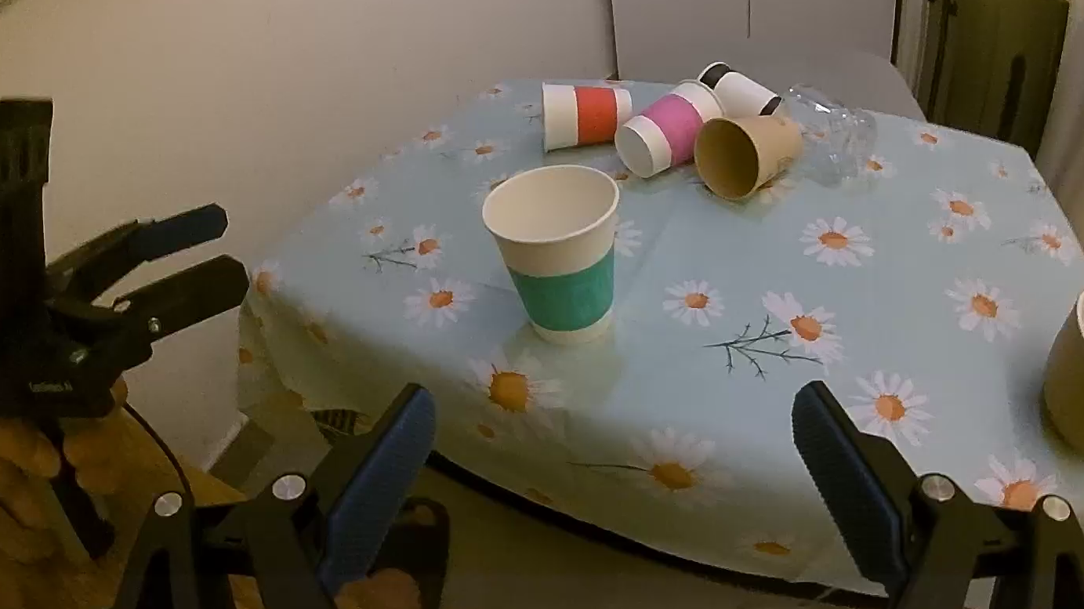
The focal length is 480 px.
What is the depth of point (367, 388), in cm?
35.4
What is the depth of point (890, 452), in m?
0.079
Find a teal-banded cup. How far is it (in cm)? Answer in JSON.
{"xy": [548, 219], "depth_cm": 28.0}
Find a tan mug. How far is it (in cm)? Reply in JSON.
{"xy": [740, 156], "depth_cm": 40.0}
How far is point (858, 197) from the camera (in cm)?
39.0
